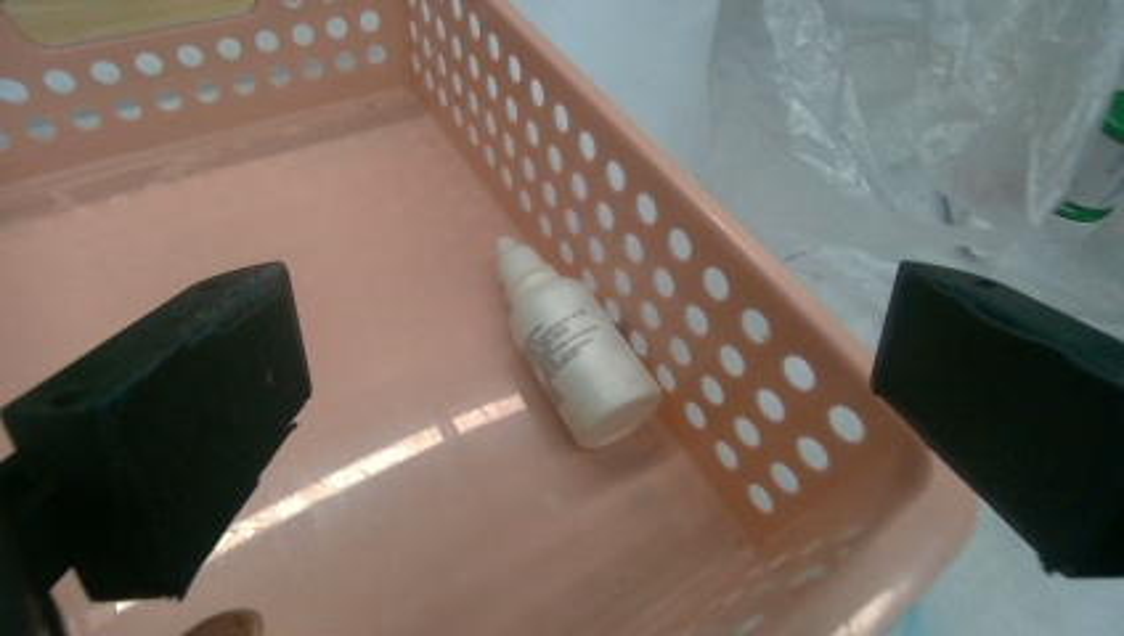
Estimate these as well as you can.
- Could a parallel gripper set to 7 cm close around the bottle near <576, 348>?
1) Yes
2) No
- 1
- I'm curious how long the bottle near <576, 348> is.
1) 28.1 cm
2) 15.1 cm
3) 8.1 cm
- 3
- In this picture, how far from the camera is the bottle near <576, 348>?
1) 33.7 cm
2) 17.7 cm
3) 9.3 cm
4) 64.1 cm
- 2
